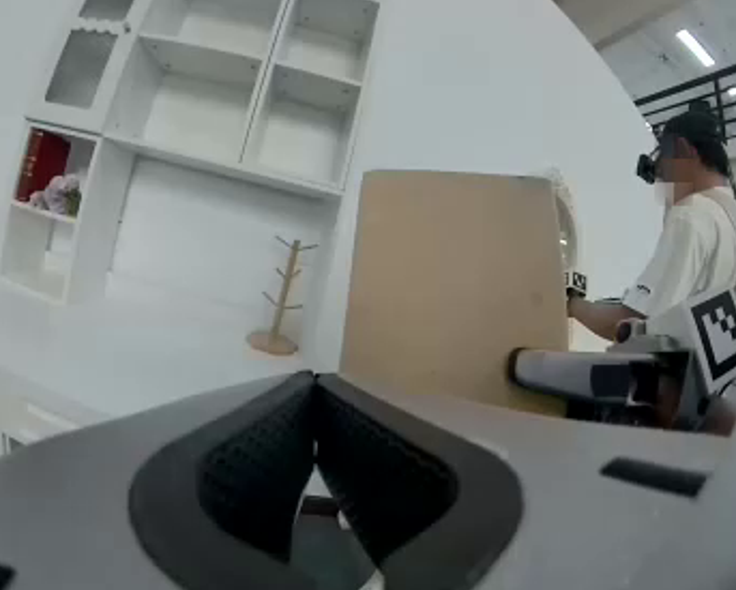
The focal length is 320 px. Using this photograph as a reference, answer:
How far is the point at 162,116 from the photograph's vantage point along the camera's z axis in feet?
2.721

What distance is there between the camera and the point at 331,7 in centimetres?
76.3

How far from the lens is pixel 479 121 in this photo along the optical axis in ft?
3.813

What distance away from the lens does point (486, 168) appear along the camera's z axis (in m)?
1.208

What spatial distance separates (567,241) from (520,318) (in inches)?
53.74

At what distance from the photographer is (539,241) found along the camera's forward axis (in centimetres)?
23.6

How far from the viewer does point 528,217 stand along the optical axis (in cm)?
23.8

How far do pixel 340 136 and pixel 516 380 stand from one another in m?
0.970

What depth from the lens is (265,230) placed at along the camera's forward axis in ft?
3.306

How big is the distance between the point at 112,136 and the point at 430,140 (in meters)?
1.064

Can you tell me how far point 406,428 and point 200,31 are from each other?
1.304m

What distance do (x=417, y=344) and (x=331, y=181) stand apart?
0.918m

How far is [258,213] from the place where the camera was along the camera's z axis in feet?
3.247

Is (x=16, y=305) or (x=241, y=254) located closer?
(x=16, y=305)

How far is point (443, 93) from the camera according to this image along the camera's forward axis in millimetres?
1100

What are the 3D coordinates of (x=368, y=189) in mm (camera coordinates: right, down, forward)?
(2, -83, 250)

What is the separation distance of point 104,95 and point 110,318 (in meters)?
0.642

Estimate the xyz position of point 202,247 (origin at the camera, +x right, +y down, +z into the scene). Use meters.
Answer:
(-0.538, -0.141, 0.964)

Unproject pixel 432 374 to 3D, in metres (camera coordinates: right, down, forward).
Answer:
(0.043, 0.053, 0.224)

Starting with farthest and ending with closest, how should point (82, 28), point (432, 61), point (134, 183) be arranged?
point (432, 61) > point (134, 183) > point (82, 28)

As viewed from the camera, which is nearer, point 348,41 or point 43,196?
point 43,196

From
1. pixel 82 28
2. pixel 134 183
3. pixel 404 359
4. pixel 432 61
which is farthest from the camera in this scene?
pixel 432 61

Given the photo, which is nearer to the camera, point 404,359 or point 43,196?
point 404,359
